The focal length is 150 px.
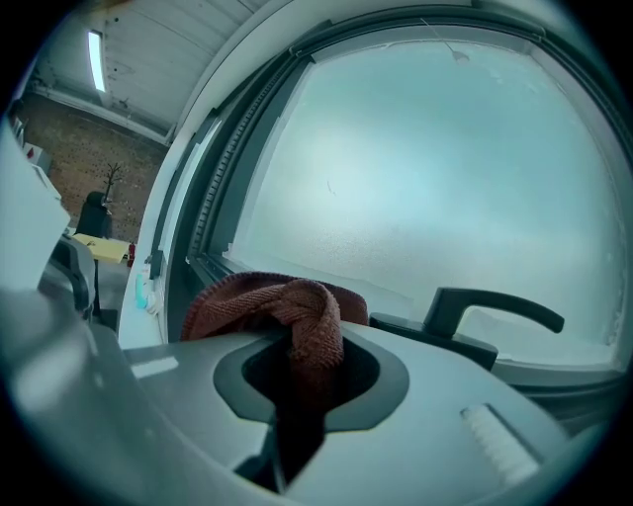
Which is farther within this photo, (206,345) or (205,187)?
(205,187)

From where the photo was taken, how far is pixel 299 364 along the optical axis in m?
0.063

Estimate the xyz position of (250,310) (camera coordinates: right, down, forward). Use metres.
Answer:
(-0.037, 0.036, 0.077)

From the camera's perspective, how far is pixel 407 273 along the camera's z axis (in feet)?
0.452

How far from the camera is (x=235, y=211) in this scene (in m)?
0.312

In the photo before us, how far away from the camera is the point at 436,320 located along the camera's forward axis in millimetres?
91

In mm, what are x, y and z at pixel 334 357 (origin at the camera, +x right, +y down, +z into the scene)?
(9, 53, 63)

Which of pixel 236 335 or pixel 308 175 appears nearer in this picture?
pixel 236 335

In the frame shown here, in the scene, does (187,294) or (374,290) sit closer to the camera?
(374,290)

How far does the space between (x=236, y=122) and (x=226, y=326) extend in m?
0.443

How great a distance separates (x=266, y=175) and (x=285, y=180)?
0.071 metres

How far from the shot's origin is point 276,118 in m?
0.326

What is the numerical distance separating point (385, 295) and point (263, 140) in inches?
16.50

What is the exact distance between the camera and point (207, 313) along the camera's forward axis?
73mm

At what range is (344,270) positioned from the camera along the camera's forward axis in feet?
0.571

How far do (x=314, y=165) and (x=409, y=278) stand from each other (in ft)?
0.721

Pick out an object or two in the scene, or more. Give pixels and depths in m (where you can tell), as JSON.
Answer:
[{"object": "cloth", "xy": [296, 317], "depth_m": 0.073}, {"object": "black window handle", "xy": [493, 298]}]

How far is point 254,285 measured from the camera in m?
0.094
